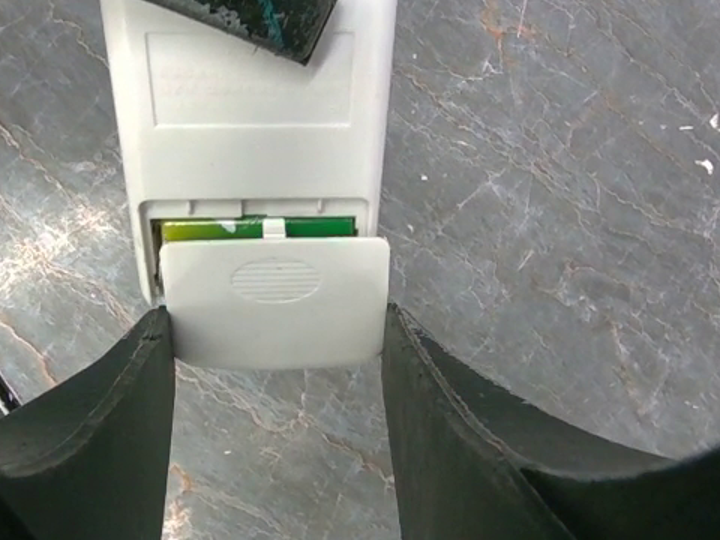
What depth does the camera see the surface at column 653, row 251 at? I need it in inches. -> About 13.9 inches.
How much distance lies between the surface at column 264, row 365 and the surface at column 294, row 95, point to point? I need it in inches. -> About 2.4 inches.
How far into the scene is the surface at column 587, row 291, counting from the camera? I need it in inches. -> About 13.5 inches.
Give the depth of the surface at column 89, row 396 relative to the camera. I need it in inches. -> About 3.5 inches.
Please report the distance between the lens and the surface at column 618, row 12. I need it in inches. -> About 14.1 inches.
